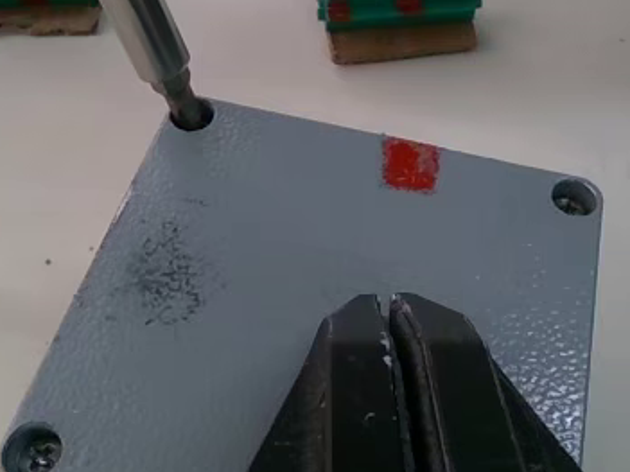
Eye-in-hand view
Query: For this image, is the camera closer to the surface at x=234, y=126 or not, when compared with the surface at x=105, y=390?
a. Yes b. No
Result: b
Query: What's the distance to the surface at x=146, y=49 from the camera position?
a. 10.7 cm b. 4.9 cm
Result: a
Query: What's the depth of the surface at x=481, y=219 in this frame?
a. 11.2 cm b. 19.2 cm c. 56.6 cm d. 33.0 cm
Result: a
